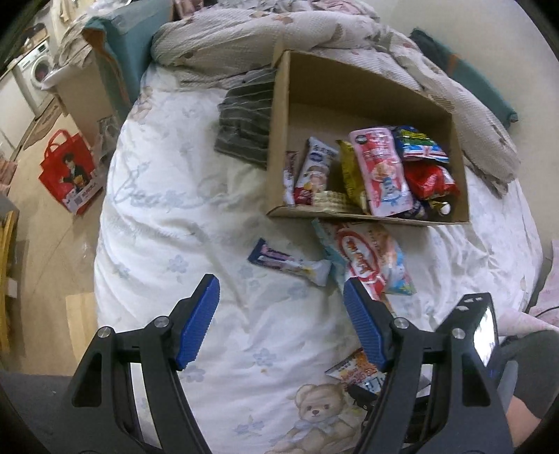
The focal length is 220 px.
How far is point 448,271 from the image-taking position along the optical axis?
0.272 metres

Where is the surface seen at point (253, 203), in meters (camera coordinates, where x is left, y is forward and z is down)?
(0.034, 0.267, -0.026)

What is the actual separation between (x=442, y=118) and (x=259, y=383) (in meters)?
0.456

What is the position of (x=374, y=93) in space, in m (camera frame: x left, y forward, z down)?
(-0.130, 0.239, -0.183)

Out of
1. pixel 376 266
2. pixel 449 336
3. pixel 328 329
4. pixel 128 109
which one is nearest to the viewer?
pixel 449 336

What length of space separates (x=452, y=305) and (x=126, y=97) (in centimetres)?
75.0

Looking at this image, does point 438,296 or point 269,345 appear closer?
point 269,345

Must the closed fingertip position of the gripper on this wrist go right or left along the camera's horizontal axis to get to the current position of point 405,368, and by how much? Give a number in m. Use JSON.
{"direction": "right", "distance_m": 0.039}

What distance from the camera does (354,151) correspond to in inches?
9.37

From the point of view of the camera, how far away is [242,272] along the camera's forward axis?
0.229 meters

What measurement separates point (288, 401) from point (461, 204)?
34.7 centimetres

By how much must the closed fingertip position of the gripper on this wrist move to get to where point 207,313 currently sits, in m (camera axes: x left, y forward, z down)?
(0.035, -0.037, 0.008)

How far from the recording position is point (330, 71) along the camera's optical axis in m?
0.210

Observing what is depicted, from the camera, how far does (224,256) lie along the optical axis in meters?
0.232

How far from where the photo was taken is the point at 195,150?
11.48 inches

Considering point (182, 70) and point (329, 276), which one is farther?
point (182, 70)

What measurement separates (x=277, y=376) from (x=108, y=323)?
20.7 cm

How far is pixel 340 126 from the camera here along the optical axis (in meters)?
0.297

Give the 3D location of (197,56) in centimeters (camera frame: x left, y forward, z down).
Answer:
(17.7, 32.6, -35.3)

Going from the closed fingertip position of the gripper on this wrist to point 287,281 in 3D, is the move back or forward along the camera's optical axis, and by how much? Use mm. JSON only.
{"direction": "forward", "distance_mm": 103}

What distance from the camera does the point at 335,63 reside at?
0.638ft

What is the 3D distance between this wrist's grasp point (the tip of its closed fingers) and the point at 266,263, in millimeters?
104

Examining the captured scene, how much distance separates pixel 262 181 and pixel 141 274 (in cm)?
19.5

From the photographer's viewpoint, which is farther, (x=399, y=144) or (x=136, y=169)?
(x=136, y=169)

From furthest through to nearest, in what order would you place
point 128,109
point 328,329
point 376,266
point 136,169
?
point 128,109 > point 136,169 > point 328,329 > point 376,266

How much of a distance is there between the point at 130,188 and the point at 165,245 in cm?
11.4

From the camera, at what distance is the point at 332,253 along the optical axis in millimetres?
232
